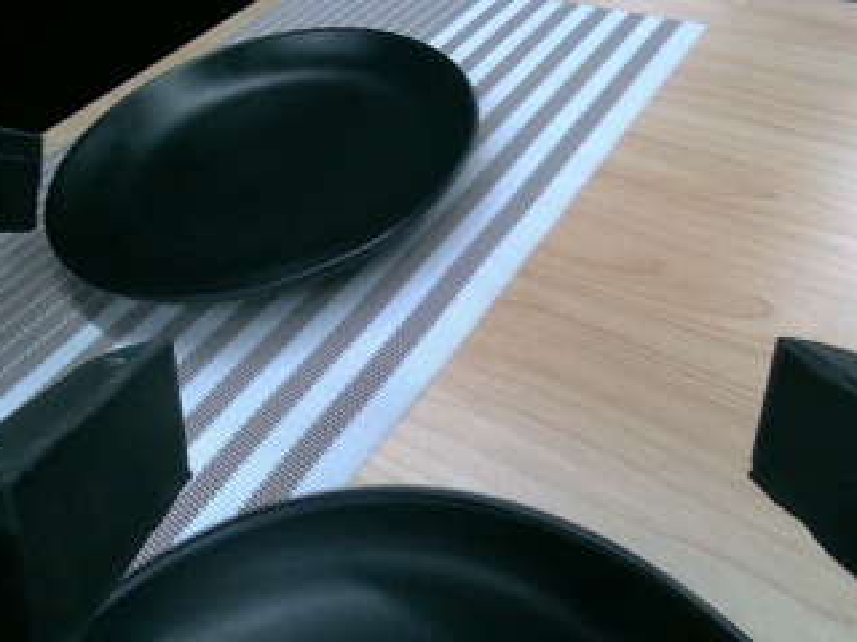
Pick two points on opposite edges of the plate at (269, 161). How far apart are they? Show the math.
Real size ≈ 20.8 cm
Edges: (45, 230), (476, 101)
Size in the image = √((476 - 45)² + (230 - 101)²) = 450 px
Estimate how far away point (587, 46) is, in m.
0.34
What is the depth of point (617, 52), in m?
0.34
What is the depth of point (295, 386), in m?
0.22
